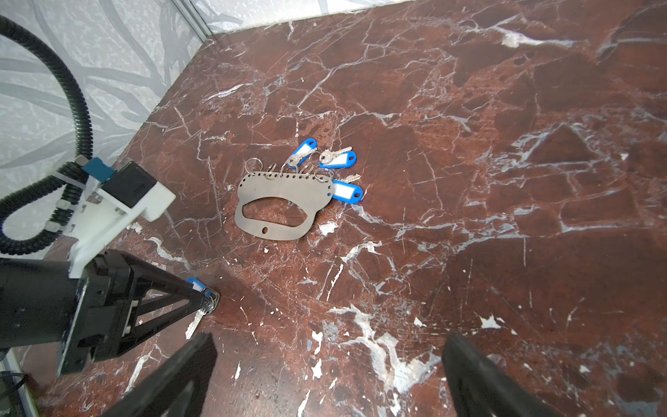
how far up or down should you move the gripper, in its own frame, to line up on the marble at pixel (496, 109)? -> Up 6.6 centimetres
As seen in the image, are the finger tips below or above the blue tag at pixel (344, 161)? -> Below
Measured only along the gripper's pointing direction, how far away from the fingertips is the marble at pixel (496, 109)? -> 19.6 centimetres
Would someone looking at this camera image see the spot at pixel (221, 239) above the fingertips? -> Yes
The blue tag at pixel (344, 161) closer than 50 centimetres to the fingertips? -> Yes
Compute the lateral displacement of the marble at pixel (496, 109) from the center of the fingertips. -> Right 18.1 centimetres
